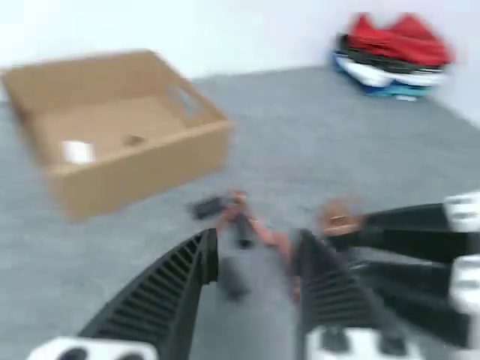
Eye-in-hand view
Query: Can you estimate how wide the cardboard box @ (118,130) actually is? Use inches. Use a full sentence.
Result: The true width of the cardboard box @ (118,130) is 7.7 inches.
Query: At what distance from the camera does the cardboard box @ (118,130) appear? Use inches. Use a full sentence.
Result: By my estimate, the cardboard box @ (118,130) is 16.9 inches from the camera.
